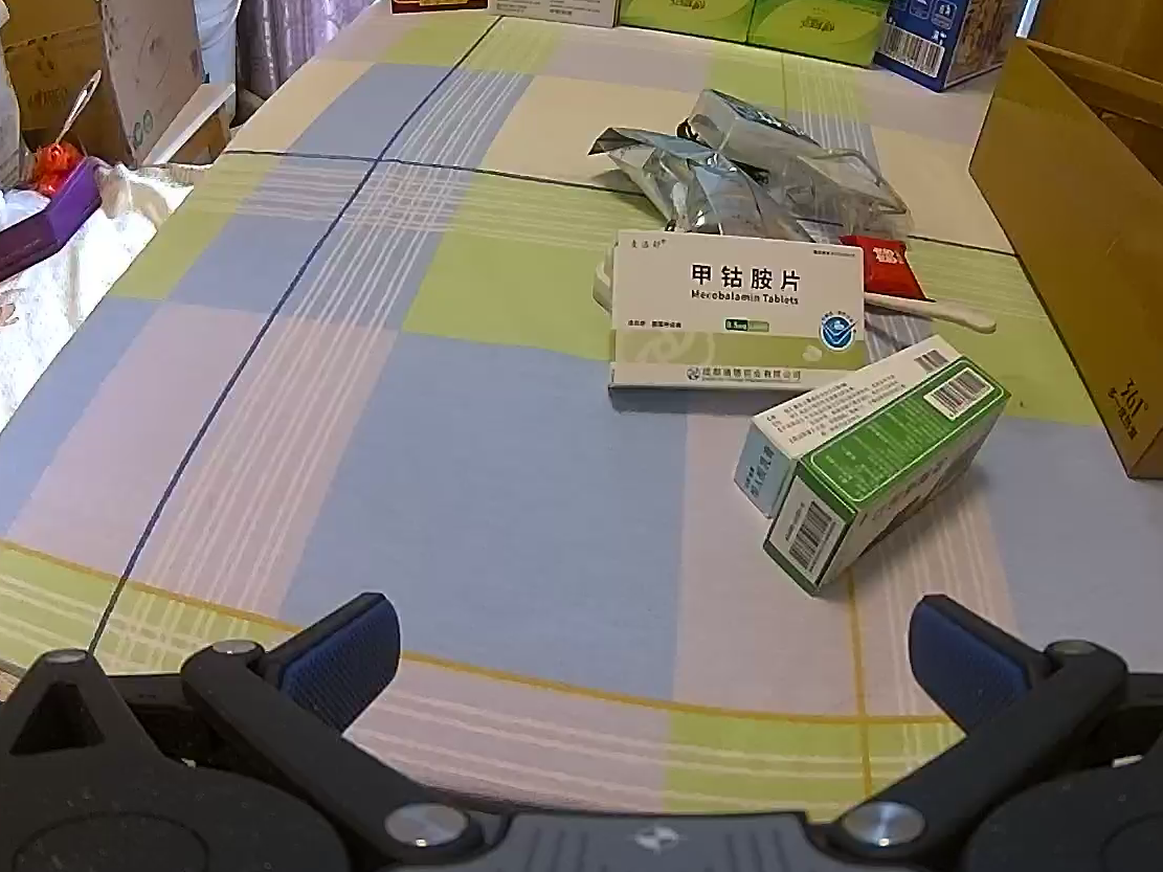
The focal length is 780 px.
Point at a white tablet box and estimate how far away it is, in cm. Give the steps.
Pixel: (740, 312)
Edges: (608, 309), (864, 315)
Size in pixels = √((864 − 608)² + (315 − 309)²) = 256 px
Actual size ≈ 12.2 cm
Depth = focal length × actual size ÷ size in pixels = 780 × 12.2 ÷ 256 = 37.2 cm
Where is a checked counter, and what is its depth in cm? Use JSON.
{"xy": [463, 417], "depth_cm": 34.3}
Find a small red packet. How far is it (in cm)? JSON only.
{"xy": [887, 262], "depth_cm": 44.3}
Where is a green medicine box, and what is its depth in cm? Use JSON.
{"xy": [887, 469], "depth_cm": 27.5}
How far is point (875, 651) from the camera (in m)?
0.284
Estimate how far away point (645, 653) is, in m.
0.273
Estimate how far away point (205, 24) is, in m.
1.234
